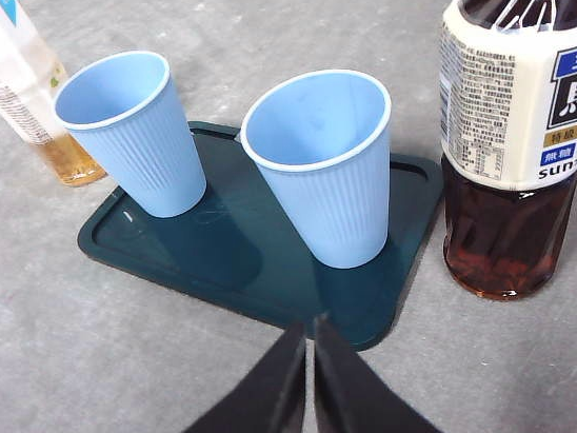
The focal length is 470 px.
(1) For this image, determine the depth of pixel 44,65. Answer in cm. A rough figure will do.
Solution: That's 37 cm.
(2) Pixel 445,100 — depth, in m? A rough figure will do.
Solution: Estimated at 0.20 m.
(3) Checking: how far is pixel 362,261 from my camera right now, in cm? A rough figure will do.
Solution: Around 31 cm.
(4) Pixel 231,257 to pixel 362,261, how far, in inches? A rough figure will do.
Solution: roughly 4 in
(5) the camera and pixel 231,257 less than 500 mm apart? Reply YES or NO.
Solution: YES
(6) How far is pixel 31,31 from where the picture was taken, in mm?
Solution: 353 mm from the camera.
